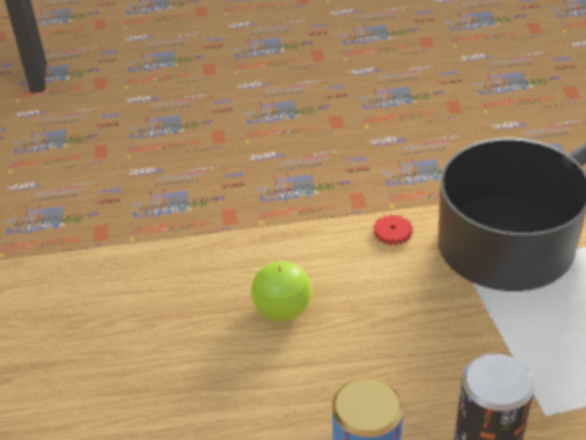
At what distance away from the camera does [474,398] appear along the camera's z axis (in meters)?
0.925

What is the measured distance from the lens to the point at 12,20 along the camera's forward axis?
265.1 centimetres

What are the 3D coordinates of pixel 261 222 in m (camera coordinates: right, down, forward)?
(-0.077, 0.006, 2.389)

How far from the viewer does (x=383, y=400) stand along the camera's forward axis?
3.030 feet

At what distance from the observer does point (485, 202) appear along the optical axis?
1.284 m

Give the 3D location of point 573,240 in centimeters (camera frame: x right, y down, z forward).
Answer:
(31.9, 2.4, 115.4)

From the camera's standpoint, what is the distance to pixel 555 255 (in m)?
1.147

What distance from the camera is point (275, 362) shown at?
1.115 metres

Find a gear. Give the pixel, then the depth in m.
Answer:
(393, 230), 1.249 m

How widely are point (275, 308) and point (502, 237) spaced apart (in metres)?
0.264

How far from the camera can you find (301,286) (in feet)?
3.693

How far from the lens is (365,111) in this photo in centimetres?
268.7

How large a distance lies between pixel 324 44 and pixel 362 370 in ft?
6.389
